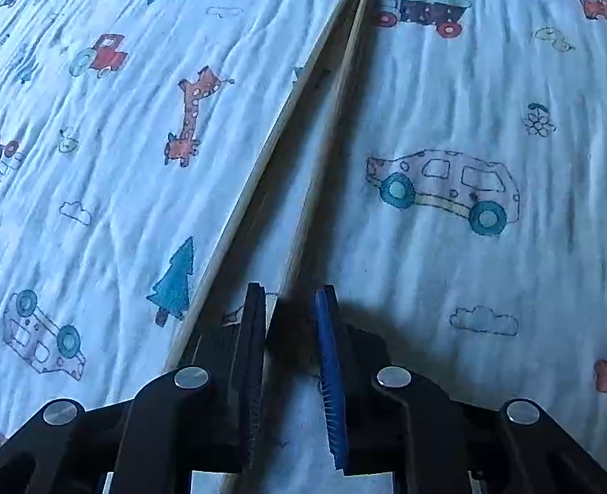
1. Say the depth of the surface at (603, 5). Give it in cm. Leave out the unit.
15.0
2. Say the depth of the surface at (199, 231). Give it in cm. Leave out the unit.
15.2
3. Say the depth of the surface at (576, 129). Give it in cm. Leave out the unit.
13.3
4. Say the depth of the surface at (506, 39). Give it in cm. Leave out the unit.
15.3
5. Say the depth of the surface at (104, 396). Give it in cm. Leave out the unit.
13.6
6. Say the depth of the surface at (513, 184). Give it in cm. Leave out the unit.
13.2
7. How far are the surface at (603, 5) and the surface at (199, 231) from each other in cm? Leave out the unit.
22.2
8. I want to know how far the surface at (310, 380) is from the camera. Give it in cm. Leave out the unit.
12.4
